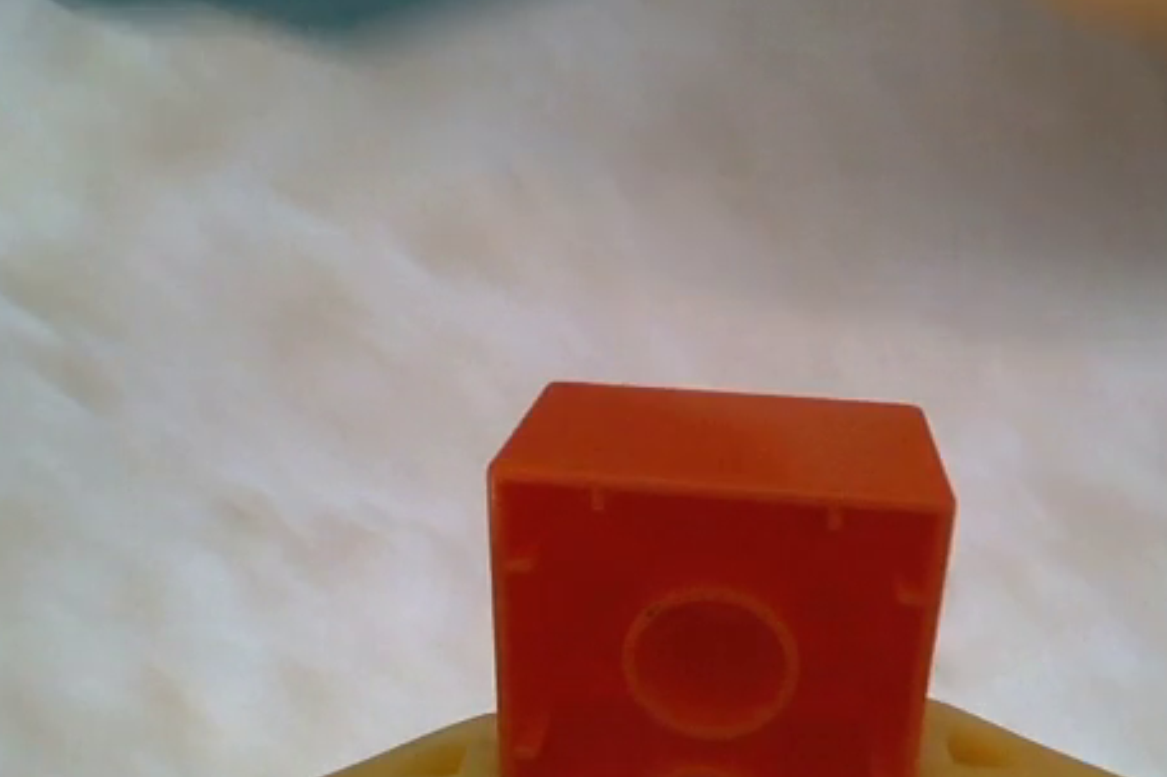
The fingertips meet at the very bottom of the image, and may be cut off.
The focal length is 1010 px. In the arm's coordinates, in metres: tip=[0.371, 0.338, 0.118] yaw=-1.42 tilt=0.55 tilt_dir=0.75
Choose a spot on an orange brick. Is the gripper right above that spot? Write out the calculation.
Orange brick: pixel (719, 633)
Going straight down, the gripper lands at: (863, 565)
Offset right in the image: about 0.012 m (measured parallel to the ground, though from here the point appears left of the landing spot)
Offset up in the image: about 0.020 m (measured parallel to the ground, though from here the point appears below the landing spot)
Image right, in the arm's axes = (cos(yaw), sin(yaw)) = (cos(-1.42), sin(-1.42)) = (0.150, -0.989)
Image up, in the arm's axes = (-sin(yaw), cos(yaw)) = (0.989, 0.150)
Move = offset right * image right + offset up * image up = 0.012 * (0.150, -0.989) + 0.020 * (0.989, 0.150) = (0.022, -0.009) m
Target = tip + move = (0.371, 0.338) + (0.022, -0.009) = (0.393, 0.329) m
Length of the move = sqrt(0.022^2 + (-0.009)^2) = 0.024 m
Lined up (within 0.02 m)? 0.024 >= 0.02, so no
